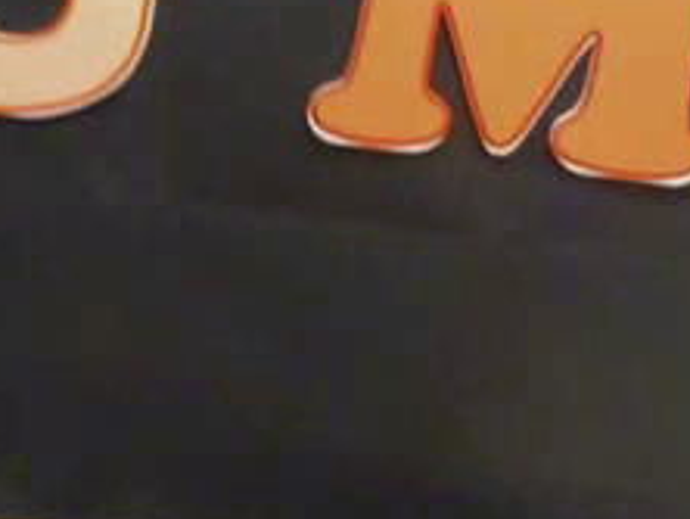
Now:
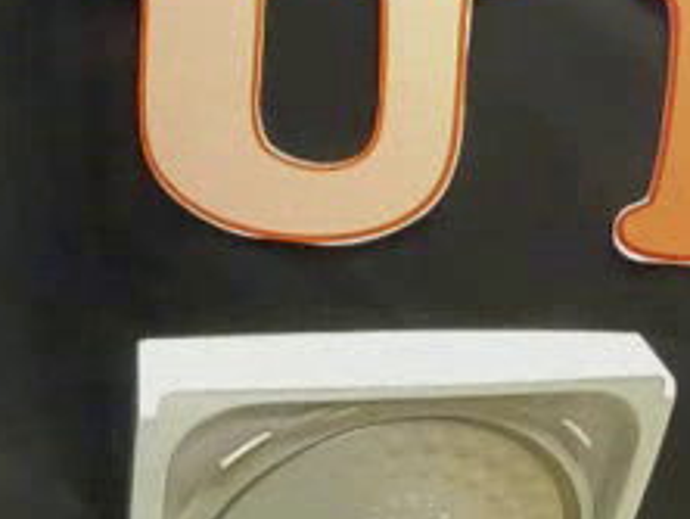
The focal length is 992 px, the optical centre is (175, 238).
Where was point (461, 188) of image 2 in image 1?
[153, 62]
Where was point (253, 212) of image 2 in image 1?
out of view
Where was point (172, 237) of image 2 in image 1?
out of view
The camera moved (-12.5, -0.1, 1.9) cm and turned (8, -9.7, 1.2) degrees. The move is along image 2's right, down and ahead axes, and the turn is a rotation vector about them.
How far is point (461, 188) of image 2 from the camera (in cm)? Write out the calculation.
Same point in image 1: (153, 62)
Lens distortion: too large to triangulate
Estimated depth ≈ 82.2 cm
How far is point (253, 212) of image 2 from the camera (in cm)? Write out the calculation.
Same point in image 1: out of view, so can't triangulate
Estimated depth ≈ 88.0 cm
